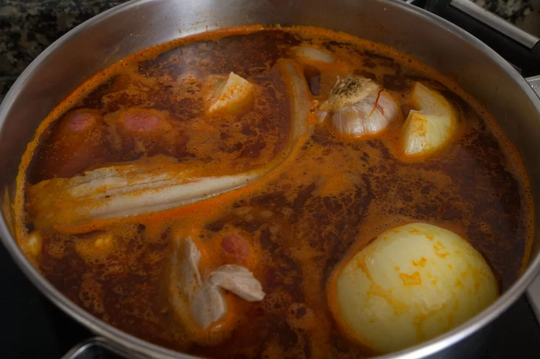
What's the as-the-crow-flies distance from the floating meat piece at (207, 290) to the onion wedge at (428, 121)?
Answer: They're about 6.3 in apart.
Width of the whole peeled onion please.
Answer: About 3.0 in, judging by the image.
ok so the floating meat piece at (207, 290) and the onion wedge at (428, 121), which one is further away from the camera in this shot
Answer: My answer is the onion wedge.
need width of the onion wedge at (428, 121)
Answer: That'd be about 1.4 in.
I want to know how far the whole peeled onion is from the camera.
Answer: It's roughly 13.0 in from the lens.
